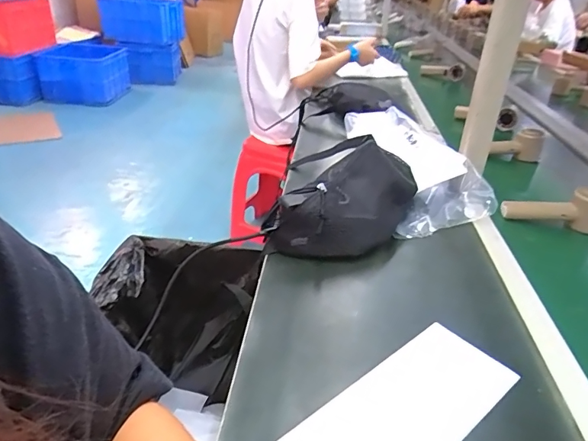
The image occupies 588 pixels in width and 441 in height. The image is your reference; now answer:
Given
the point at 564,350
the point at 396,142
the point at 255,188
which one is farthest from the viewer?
the point at 255,188

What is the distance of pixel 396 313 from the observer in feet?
1.619

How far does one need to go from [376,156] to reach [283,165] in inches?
35.17

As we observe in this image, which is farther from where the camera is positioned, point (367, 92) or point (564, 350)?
point (367, 92)

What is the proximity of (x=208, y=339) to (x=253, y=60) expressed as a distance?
1.014m

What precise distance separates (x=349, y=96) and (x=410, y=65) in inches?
30.58

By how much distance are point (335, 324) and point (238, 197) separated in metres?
1.257

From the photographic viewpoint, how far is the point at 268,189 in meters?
1.922

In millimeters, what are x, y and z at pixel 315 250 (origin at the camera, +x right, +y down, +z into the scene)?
(29, 40, 585)

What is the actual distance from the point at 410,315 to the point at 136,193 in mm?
2000

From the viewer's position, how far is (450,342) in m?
0.458

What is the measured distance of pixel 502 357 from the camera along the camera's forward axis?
428 mm

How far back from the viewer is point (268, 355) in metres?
0.449

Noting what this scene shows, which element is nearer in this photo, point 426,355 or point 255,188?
point 426,355

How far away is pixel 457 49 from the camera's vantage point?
2386 millimetres

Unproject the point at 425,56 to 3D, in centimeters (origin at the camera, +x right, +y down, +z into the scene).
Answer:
(60.3, -74.7, 196.3)

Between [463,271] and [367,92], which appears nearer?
[463,271]

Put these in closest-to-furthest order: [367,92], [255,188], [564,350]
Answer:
[564,350]
[367,92]
[255,188]

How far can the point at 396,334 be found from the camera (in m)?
0.468

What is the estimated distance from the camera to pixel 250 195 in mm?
1977

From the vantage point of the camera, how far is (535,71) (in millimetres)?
1961

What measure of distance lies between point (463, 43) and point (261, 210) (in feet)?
4.961

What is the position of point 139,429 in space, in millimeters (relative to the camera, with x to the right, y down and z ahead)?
(-102, 140, 302)
